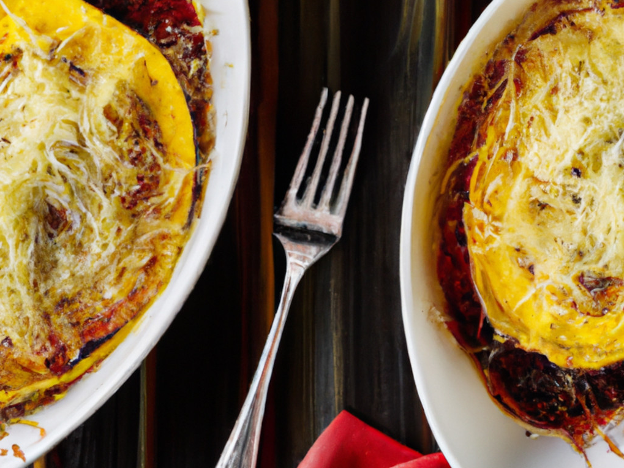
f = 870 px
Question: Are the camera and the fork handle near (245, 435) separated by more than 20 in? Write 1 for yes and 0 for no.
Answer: 0

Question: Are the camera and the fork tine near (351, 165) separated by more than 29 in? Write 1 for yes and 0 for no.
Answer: 0

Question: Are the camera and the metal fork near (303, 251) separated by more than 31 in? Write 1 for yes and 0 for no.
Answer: 0

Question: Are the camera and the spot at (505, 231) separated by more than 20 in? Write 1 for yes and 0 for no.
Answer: 0

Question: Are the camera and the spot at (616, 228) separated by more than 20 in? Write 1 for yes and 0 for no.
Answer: 0

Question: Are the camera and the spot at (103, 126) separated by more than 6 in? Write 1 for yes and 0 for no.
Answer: 1

